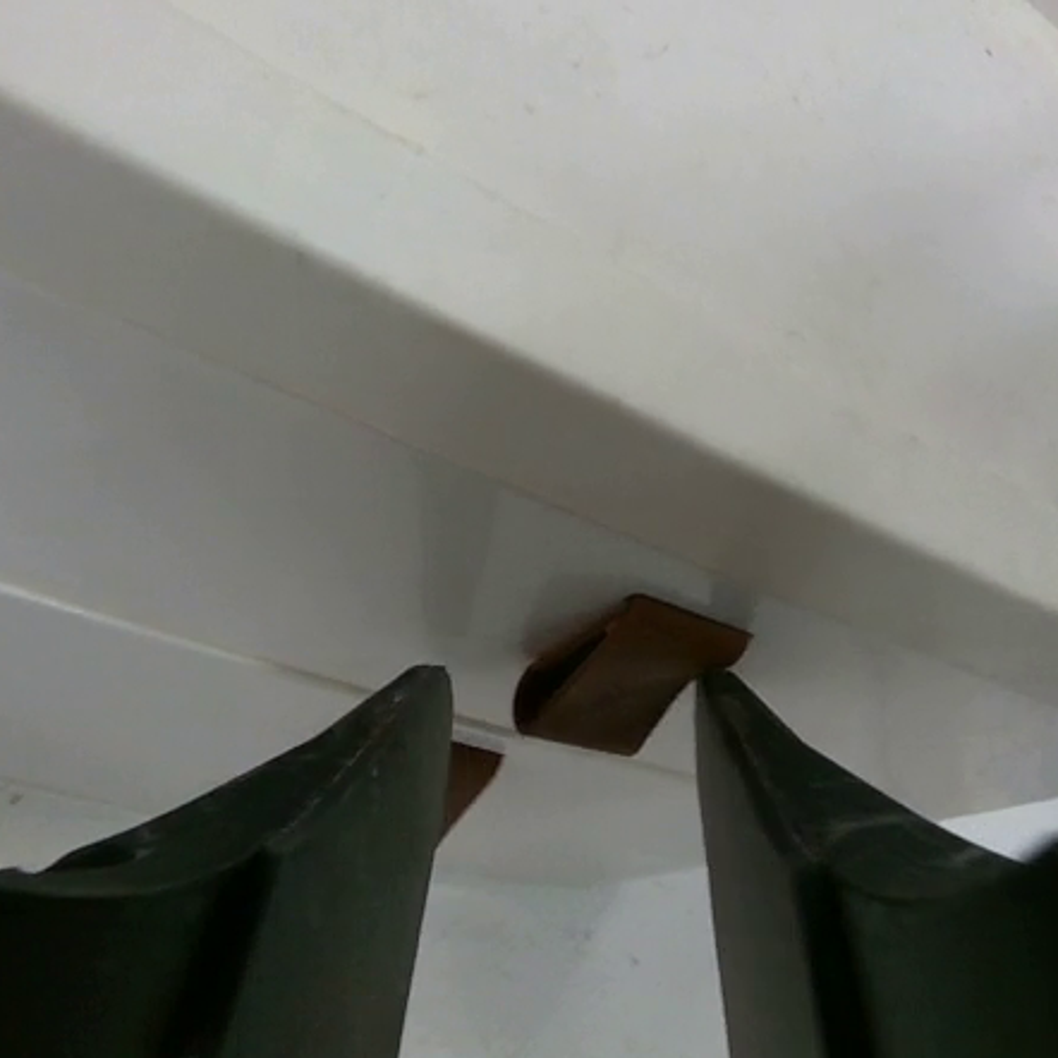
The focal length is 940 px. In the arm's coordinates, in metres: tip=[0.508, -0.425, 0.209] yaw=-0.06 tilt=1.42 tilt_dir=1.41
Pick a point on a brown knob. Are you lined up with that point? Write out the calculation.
Brown knob: pixel (628, 673)
Going straight down, the gripper lands at: (568, 689)
Error right in the picture ≈ 0.000 m
Error up in the picture ≈ -0.003 m
Picture right, in the arm's axes = (cos(yaw), sin(yaw)) = (cos(-0.06), sin(-0.06)) = (0.998, -0.060)
Picture up, in the arm's axes = (-sin(yaw), cos(yaw)) = (0.060, 0.998)
Move = error right · picture right + error up · picture up = 0.000 · (0.998, -0.060) + (-0.003) · (0.060, 0.998) = (0.000, -0.003) m
New position = tip + move = (0.508, -0.425) + (0.000, -0.003) = (0.508, -0.428) m
Distance to move = √(0.000² + (-0.003)²) = 0.003 m
Lined up (within 0.02 m)? 0.003 < 0.02, so yes
